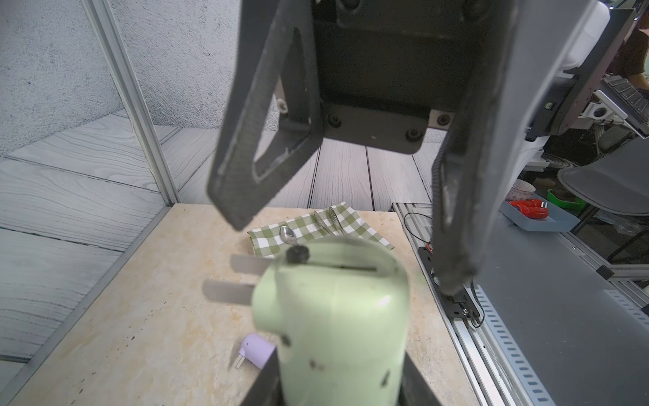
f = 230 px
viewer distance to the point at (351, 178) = 738 mm.
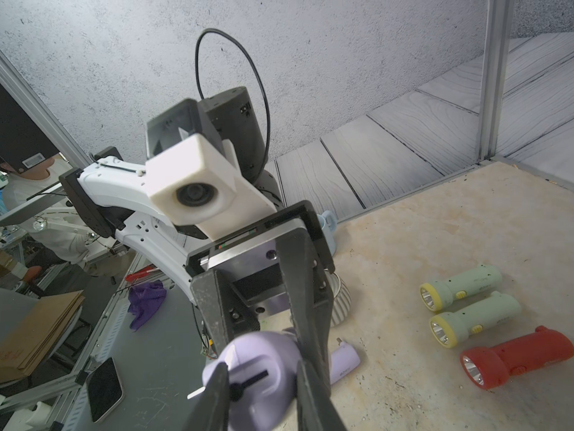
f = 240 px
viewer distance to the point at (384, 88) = 637 mm.
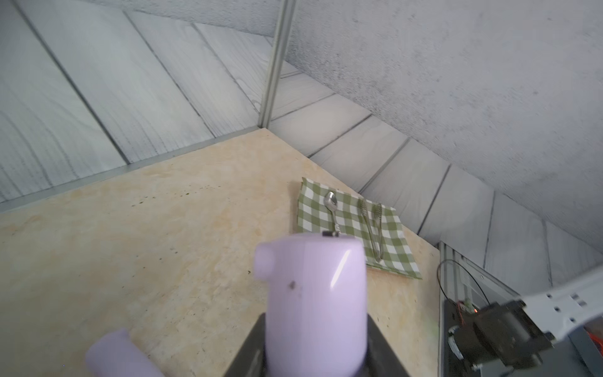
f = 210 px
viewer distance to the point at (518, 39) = 421 mm.
